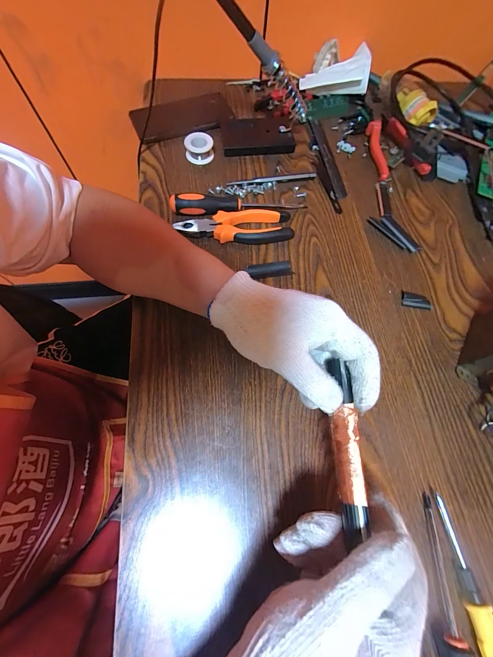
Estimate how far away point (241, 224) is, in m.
0.354
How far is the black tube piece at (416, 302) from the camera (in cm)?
34.6
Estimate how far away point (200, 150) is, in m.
0.410
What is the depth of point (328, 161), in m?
0.429
